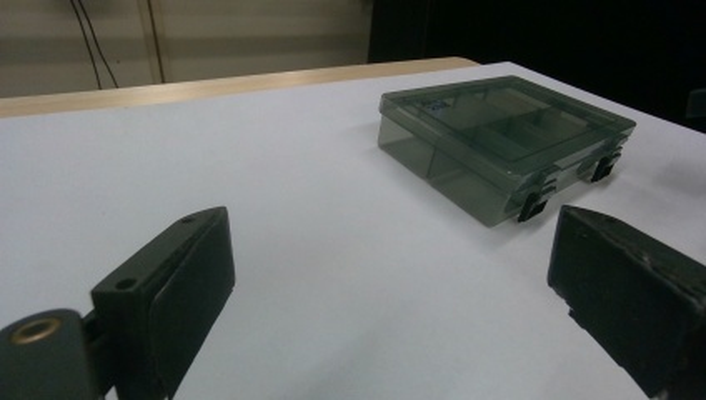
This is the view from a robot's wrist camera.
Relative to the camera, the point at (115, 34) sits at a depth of 116 centimetres.
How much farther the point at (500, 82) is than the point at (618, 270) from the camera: 31 centimetres.
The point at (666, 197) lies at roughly 32 centimetres from the camera.
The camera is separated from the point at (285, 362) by 15 centimetres.
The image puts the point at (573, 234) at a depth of 9 centimetres.
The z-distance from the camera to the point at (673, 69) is 79 centimetres.
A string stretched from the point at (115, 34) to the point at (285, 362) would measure 139 centimetres.
